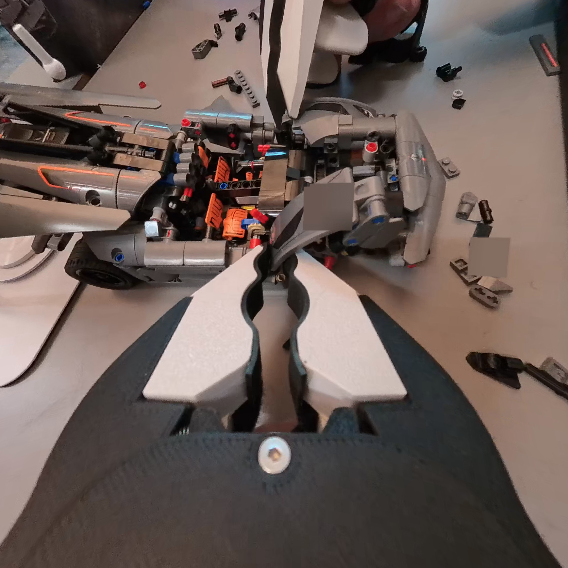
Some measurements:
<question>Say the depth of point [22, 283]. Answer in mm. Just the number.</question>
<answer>220</answer>
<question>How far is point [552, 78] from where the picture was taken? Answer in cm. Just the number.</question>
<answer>20.2</answer>
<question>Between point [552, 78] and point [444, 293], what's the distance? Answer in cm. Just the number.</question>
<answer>20.2</answer>
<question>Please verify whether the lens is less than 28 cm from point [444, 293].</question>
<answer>yes</answer>
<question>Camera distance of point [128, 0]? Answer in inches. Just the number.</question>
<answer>13.8</answer>
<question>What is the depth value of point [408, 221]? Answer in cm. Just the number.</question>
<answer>13.9</answer>
